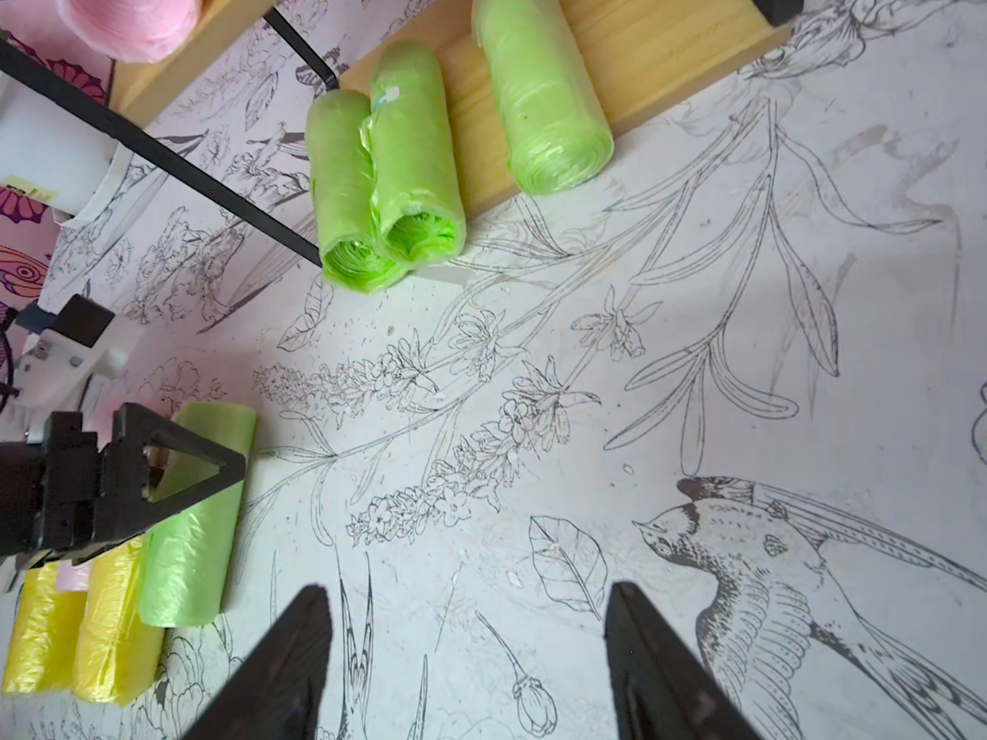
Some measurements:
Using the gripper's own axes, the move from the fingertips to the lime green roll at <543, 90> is 3.9 centimeters right, 8.0 centimeters up and 22.0 centimeters forward.
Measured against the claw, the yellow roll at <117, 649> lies left.
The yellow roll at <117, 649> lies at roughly 32.1 centimeters from the camera.
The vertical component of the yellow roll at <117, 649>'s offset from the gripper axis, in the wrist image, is 22.8 centimeters down.
